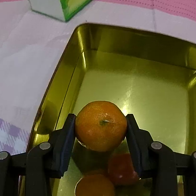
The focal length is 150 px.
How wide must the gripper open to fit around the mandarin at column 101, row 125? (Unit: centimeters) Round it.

The real-world width of the mandarin at column 101, row 125 is close to 4 cm.

